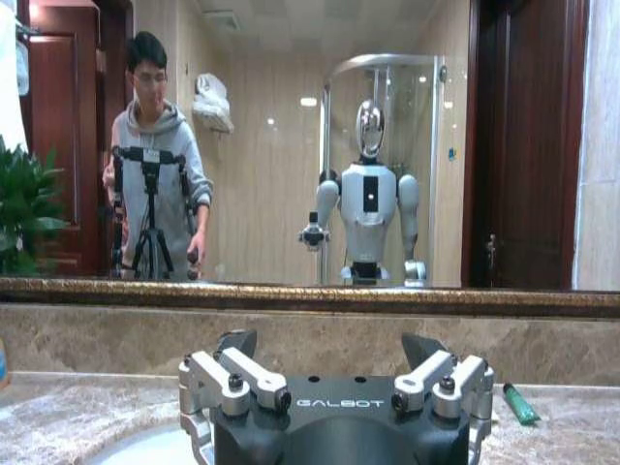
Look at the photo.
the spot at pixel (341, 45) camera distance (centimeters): 274
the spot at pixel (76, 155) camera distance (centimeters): 166
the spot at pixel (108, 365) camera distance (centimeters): 48
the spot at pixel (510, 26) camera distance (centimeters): 104
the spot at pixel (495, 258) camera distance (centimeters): 108
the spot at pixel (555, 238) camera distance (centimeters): 81
